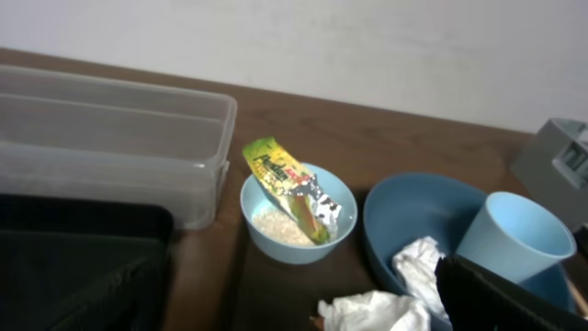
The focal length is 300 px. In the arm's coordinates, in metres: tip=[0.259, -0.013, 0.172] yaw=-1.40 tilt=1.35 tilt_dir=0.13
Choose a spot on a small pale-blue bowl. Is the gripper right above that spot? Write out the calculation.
Small pale-blue bowl: at (290, 254)
Where the gripper would land: below the picture
Gap right in the picture ≈ 0.023 m
Gap up in the picture ≈ 0.108 m
Picture right, in the arm's axes = (cos(yaw), sin(yaw)) = (cos(-1.40), sin(-1.40)) = (0.170, -0.985)
Picture up, in the arm's axes = (-sin(yaw), cos(yaw)) = (0.985, 0.170)
Move = gap right · picture right + gap up · picture up = 0.023 · (0.170, -0.985) + 0.108 · (0.985, 0.170) = (0.110, -0.004) m
Goal = tip + move = (0.259, -0.013) + (0.110, -0.004) = (0.369, -0.017) m
Distance to move = √(0.110² + (-0.004)²) = 0.110 m
Lined up (within 0.02 m)? 0.110 ≥ 0.02, so no
